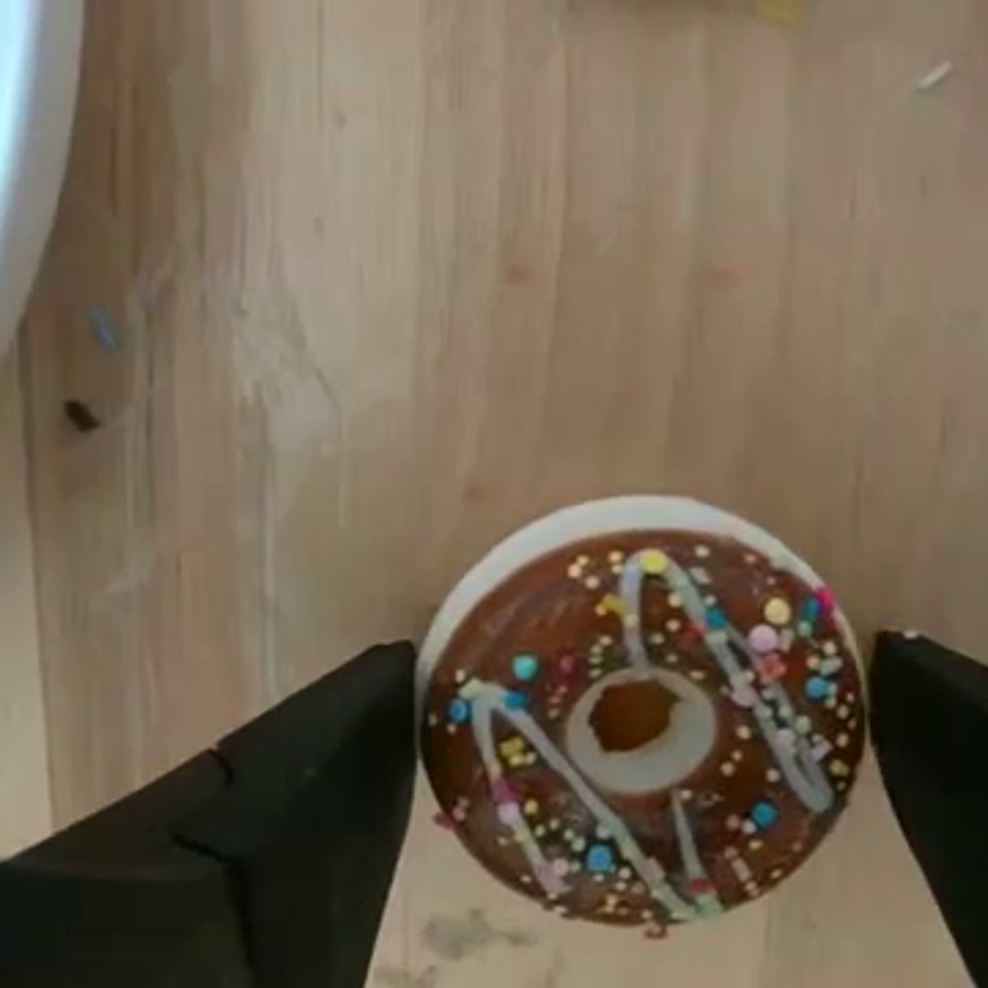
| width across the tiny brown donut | 0.05m. |
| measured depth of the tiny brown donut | 0.10m. |
